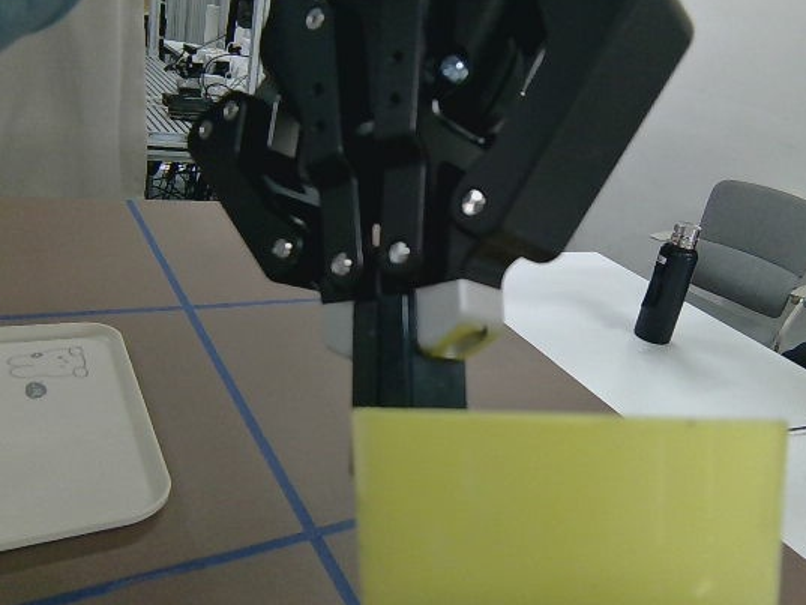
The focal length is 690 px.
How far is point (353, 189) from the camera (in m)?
0.176
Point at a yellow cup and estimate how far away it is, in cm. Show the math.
Position in the image: (518, 532)
Edge pixels: (359, 531), (778, 531)
Span in pixels = 778 − 359 = 419 px
Real span ≈ 7.8 cm
Depth = focal length × real span ÷ span in pixels = 690 × 7.8 ÷ 419 = 12.8 cm
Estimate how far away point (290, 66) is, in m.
0.187
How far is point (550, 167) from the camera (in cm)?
14.9
